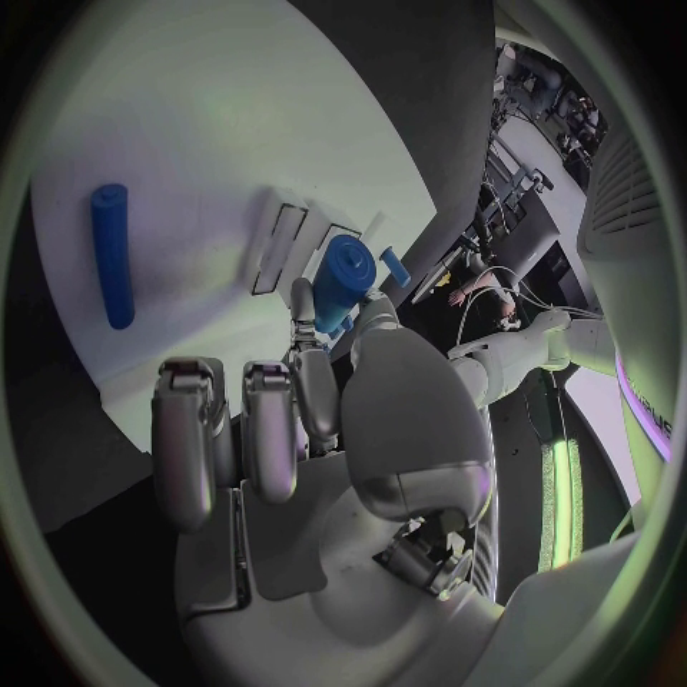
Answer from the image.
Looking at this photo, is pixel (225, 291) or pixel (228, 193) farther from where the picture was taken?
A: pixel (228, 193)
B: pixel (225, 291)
B: pixel (225, 291)
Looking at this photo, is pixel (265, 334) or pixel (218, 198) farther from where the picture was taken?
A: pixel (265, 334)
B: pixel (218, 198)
A: pixel (265, 334)
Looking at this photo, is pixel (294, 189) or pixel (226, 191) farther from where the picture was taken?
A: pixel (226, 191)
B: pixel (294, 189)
B: pixel (294, 189)
